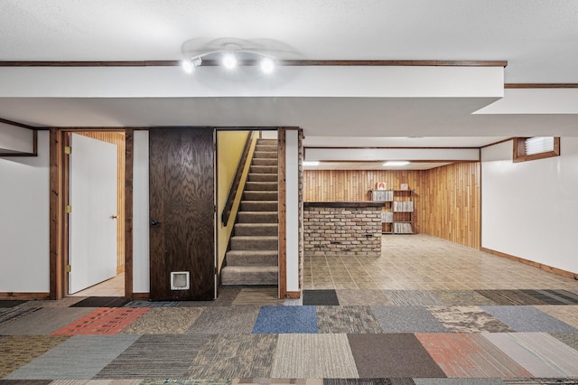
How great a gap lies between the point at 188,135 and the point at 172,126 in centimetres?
21

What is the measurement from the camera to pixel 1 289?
3.83 m

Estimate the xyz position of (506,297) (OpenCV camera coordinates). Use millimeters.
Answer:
(2585, 1252, 3736)

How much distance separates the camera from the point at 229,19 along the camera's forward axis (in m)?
1.98

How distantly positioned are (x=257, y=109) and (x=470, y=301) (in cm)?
320

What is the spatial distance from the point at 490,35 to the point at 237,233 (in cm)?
401

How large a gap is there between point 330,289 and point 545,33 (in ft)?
10.9

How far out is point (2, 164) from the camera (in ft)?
12.5

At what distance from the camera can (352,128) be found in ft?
12.8

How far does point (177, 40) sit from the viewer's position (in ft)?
7.38

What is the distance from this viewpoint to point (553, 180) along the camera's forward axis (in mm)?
5078

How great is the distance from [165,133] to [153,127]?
156mm

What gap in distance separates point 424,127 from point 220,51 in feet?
8.79

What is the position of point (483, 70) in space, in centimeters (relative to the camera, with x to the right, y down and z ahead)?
(158, -99, 255)

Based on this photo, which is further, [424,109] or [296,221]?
[296,221]

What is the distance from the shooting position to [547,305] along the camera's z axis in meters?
3.45

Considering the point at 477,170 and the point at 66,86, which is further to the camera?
the point at 477,170

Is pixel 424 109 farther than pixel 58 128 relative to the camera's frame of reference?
No

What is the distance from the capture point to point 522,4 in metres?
1.82

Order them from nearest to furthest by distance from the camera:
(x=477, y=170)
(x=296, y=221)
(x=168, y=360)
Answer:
(x=168, y=360), (x=296, y=221), (x=477, y=170)

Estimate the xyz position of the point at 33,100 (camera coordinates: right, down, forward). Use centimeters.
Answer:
(-219, -79, 270)

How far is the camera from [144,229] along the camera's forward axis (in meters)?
3.82

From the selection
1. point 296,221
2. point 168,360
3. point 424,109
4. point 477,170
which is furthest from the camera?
point 477,170
